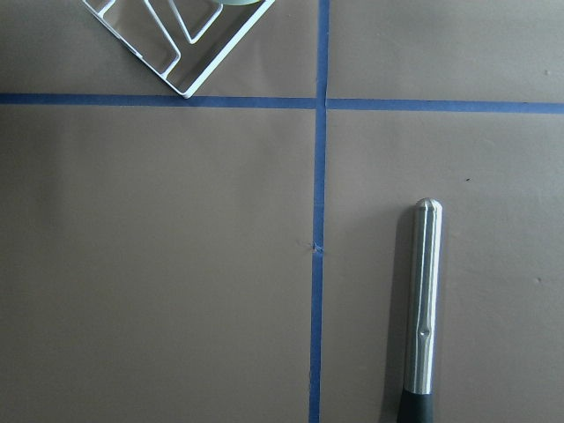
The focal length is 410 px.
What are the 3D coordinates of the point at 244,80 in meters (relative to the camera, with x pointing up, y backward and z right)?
(0.121, -0.372, -0.034)

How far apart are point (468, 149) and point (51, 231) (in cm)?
39.0

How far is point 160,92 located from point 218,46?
0.219ft

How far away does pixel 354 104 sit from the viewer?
373 mm

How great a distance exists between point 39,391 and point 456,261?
0.41 metres

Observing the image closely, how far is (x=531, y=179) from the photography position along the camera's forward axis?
37.6 centimetres

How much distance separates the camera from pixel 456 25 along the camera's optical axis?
1.213 feet

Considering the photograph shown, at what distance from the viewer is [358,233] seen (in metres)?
0.38

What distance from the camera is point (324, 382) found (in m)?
0.38

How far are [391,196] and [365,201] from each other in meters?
0.03

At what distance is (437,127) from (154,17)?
274mm

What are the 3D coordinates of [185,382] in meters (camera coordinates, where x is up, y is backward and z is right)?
(-0.158, -0.384, -0.091)

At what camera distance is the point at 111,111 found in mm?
373

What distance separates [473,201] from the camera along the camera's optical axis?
376 mm

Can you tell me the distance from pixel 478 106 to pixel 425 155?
0.07m

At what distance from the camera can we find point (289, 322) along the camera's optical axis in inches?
15.01

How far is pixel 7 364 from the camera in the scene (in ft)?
1.26

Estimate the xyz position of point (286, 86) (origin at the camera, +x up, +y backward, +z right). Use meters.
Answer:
(0.115, -0.372, 0.004)
